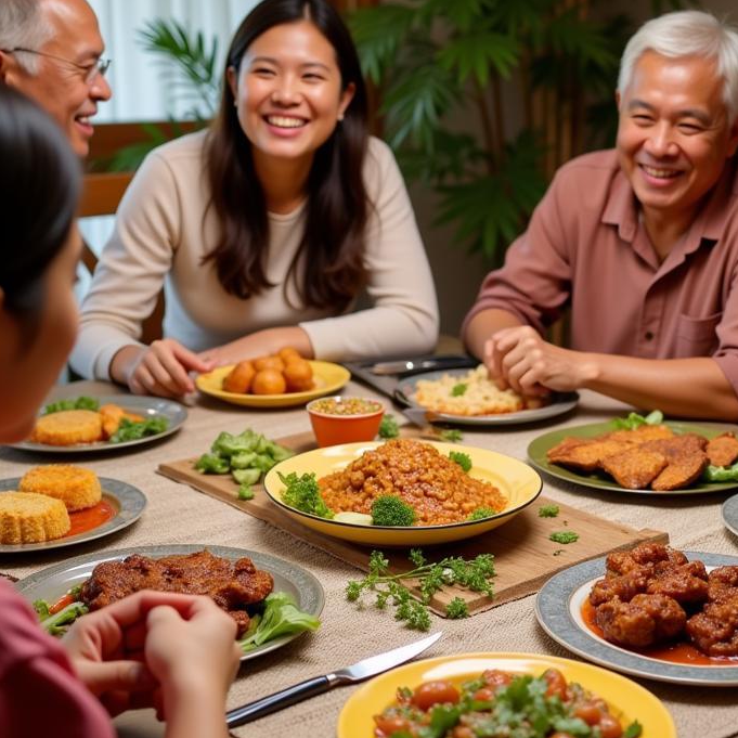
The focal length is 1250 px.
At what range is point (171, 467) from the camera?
1.95 metres

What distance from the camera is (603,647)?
4.23ft

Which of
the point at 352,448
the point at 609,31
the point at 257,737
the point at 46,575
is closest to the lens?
the point at 257,737

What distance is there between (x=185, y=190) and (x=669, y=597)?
5.85 feet

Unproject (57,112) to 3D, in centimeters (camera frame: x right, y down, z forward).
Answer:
(-61, -50, 244)

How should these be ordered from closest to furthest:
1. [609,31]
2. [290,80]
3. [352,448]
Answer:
1. [352,448]
2. [290,80]
3. [609,31]

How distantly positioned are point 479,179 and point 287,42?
1427mm

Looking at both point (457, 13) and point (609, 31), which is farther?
point (609, 31)

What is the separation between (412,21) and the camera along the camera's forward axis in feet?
12.5

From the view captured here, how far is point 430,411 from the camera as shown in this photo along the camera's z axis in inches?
85.3

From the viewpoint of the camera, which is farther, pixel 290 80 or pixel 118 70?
pixel 118 70

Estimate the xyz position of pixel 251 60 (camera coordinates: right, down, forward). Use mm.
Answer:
(-262, -692, 2789)

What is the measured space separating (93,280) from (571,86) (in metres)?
2.05

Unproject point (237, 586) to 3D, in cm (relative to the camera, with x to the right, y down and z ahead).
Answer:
(-14, 23, 136)

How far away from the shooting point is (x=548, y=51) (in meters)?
4.15

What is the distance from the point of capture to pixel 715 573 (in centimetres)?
139

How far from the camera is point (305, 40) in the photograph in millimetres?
2789

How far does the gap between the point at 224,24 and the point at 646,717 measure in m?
3.48

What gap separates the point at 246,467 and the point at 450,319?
3.06 m

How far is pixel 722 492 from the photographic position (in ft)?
6.02

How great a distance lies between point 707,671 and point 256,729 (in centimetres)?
44

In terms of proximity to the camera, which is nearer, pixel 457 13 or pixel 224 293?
pixel 224 293

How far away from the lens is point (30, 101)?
0.82 m
